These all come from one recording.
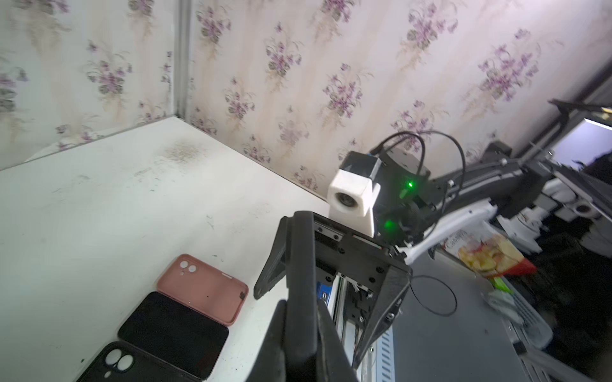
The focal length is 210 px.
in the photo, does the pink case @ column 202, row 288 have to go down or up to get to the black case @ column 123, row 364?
down
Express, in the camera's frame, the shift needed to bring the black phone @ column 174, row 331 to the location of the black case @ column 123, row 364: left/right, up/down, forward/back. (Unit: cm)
4.6 to the left, 1.6 down, 4.2 back
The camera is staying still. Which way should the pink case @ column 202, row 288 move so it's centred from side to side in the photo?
right
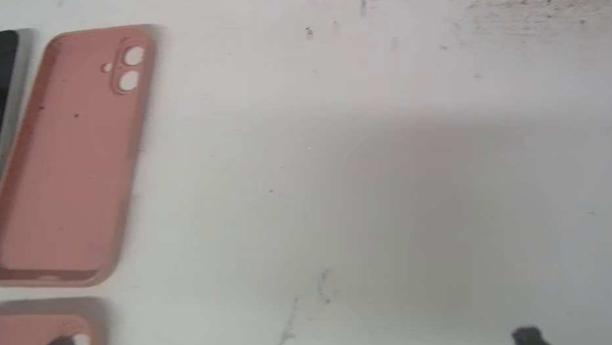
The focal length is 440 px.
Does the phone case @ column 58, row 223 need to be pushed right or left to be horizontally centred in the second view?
right
